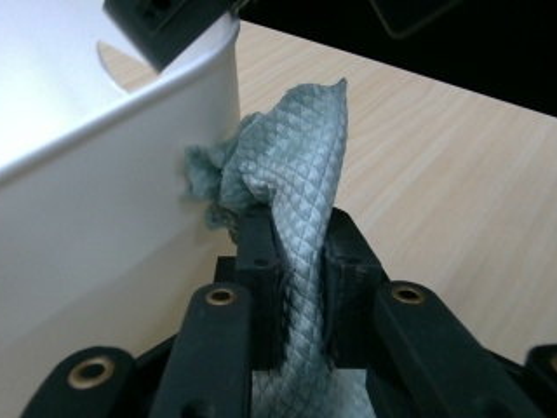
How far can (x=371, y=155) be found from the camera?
28.8 cm

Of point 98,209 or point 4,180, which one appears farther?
point 98,209

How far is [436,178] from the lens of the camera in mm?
271

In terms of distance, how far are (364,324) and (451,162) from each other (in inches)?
9.37

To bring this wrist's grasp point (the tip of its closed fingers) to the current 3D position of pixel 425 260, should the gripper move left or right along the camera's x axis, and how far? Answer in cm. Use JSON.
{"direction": "right", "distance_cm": 8.2}

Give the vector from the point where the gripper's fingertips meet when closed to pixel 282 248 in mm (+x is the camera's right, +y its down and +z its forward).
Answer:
(-3, 2, -23)

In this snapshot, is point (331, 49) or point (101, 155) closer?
point (101, 155)

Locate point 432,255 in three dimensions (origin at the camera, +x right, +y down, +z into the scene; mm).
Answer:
(91, 27, 227)

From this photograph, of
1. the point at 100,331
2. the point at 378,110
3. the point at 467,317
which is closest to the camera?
the point at 100,331

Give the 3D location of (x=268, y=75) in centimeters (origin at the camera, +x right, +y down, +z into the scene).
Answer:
(-1.0, -13.1, 37.1)

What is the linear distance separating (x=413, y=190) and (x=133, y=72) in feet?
0.971

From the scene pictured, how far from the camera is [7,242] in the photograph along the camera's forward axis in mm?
97

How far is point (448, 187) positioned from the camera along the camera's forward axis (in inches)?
10.42

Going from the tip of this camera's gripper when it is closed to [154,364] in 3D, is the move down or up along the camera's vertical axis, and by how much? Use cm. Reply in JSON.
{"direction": "down", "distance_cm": 1.9}

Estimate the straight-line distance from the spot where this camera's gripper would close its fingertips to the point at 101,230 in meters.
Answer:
0.060

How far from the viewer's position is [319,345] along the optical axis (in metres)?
0.083

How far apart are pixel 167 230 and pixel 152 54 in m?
0.052

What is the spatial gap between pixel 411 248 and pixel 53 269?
0.191 metres

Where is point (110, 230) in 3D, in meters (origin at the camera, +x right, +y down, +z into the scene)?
(-0.054, 0.007, 0.118)

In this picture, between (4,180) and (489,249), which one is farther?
(489,249)

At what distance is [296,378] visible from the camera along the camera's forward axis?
0.265ft

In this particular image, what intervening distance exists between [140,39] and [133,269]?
7.0cm

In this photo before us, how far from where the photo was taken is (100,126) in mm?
94

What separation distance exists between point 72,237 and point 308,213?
72mm

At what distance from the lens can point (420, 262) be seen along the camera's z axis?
0.736ft

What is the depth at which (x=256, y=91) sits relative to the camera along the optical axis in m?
0.354

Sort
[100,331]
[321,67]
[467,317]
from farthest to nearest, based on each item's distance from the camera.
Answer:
1. [321,67]
2. [467,317]
3. [100,331]
